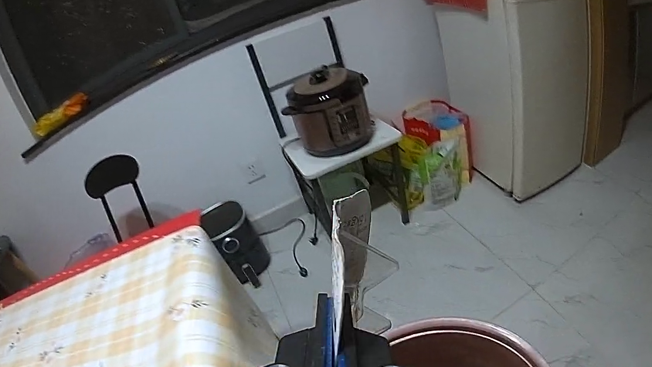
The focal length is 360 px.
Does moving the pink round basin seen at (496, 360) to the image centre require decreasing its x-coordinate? Yes
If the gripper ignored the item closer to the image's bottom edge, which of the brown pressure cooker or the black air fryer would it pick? The brown pressure cooker
